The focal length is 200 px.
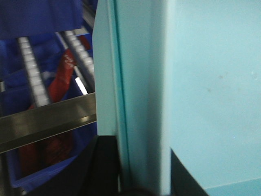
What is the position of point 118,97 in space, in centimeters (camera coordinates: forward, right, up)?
(10.5, -0.4, -0.4)

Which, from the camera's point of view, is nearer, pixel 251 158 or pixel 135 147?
pixel 135 147

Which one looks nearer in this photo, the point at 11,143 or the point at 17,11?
the point at 11,143

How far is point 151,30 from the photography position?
0.231 ft

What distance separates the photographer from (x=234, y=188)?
22.1 cm

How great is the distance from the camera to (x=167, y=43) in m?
0.065

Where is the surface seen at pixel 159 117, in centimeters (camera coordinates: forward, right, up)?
(6.9, 1.2, -1.0)

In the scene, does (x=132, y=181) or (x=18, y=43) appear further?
(x=18, y=43)

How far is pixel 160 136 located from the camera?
69mm

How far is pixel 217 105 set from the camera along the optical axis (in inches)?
7.35

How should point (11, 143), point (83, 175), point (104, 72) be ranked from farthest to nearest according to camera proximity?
1. point (11, 143)
2. point (104, 72)
3. point (83, 175)

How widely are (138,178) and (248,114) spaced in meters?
0.176

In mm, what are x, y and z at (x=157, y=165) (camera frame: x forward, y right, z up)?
(69, 11, -26)

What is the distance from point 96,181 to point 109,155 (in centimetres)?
1.6

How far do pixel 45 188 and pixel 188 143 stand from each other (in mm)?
143

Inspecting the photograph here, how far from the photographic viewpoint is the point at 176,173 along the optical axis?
0.241 feet

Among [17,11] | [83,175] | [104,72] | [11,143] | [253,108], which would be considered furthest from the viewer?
[17,11]

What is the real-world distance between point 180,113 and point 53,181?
0.117 meters

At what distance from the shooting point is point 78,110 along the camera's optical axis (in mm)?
461

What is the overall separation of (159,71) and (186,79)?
0.101 m

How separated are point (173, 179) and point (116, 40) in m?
0.074

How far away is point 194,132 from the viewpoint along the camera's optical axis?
0.178 m

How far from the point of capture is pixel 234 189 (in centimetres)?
22.1
